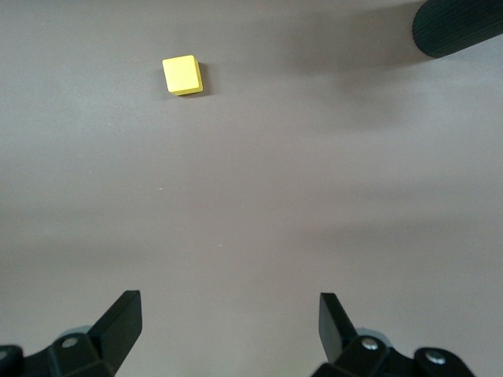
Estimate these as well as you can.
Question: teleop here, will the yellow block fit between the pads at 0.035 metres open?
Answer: no

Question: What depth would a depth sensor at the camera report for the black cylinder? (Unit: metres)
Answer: About 0.413 metres from the camera.

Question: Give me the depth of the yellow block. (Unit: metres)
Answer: 0.470 metres from the camera.

